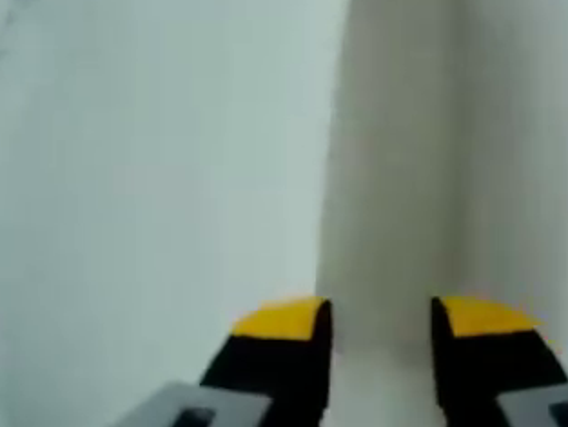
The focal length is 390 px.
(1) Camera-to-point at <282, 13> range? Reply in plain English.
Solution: Maybe 0.196 meters.
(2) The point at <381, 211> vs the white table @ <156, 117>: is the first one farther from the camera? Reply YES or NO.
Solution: NO
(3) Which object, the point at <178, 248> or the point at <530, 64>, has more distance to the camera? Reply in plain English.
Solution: The point at <178, 248> sits farther back.
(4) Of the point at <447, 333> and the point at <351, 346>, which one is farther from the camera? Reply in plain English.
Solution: The point at <351, 346>, it's more distant.
